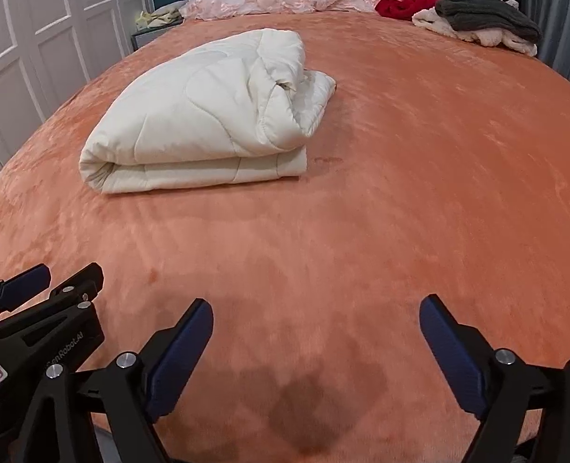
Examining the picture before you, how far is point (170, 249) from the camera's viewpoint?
0.778 feet

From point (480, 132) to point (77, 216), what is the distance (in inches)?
21.11

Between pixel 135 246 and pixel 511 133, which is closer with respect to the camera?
pixel 135 246

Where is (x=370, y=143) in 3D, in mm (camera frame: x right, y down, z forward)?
(98, -102, 312)

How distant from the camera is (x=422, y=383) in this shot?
0.15m

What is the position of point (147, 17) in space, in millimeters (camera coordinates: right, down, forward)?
(-1001, -1436, 1416)

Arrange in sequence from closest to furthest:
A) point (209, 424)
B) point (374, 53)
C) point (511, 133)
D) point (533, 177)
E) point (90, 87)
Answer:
point (209, 424) → point (533, 177) → point (511, 133) → point (374, 53) → point (90, 87)

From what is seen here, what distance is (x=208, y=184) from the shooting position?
278mm

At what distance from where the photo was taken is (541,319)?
0.15m

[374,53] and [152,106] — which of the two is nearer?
[152,106]

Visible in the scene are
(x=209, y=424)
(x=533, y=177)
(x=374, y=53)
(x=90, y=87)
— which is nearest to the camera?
(x=209, y=424)

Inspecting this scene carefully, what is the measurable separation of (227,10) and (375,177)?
4.313ft

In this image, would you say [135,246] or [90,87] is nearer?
[135,246]

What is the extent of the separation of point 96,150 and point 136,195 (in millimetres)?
69

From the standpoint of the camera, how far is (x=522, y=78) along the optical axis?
0.50m

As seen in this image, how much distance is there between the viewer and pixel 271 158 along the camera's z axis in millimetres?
262

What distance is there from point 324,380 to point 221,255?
125 millimetres

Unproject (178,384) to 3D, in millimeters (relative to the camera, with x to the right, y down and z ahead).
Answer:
(-37, 51, 83)

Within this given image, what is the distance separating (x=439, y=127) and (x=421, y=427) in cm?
35.0

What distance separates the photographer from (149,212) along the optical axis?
0.27 meters

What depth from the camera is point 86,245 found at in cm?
24.8

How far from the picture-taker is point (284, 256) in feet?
0.73

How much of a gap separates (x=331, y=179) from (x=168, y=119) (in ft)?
0.54
